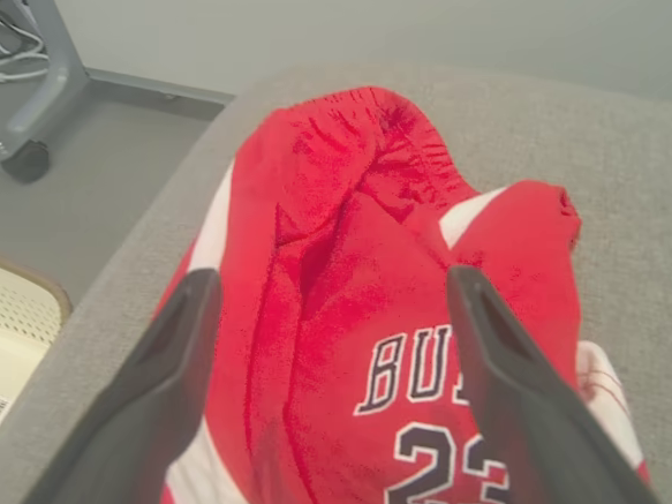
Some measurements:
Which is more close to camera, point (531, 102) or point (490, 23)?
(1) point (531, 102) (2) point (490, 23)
(1)
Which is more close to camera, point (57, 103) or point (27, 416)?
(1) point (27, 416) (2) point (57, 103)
(1)
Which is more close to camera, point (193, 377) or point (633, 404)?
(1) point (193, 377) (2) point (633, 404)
(1)
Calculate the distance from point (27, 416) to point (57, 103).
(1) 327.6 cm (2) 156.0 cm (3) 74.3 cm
(3)
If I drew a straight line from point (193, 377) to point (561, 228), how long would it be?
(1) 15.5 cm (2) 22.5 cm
(1)
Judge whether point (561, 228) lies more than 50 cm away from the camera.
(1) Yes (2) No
(2)
